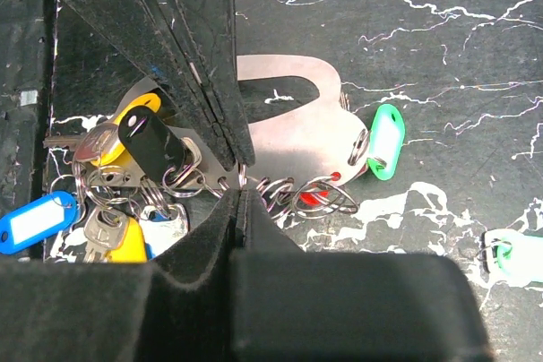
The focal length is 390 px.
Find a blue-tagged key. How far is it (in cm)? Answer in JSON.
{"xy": [45, 218], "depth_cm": 20.3}
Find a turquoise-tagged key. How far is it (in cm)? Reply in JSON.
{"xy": [387, 128], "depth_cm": 20.7}
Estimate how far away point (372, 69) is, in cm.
22.7
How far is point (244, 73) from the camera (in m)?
0.227
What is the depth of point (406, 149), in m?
0.214
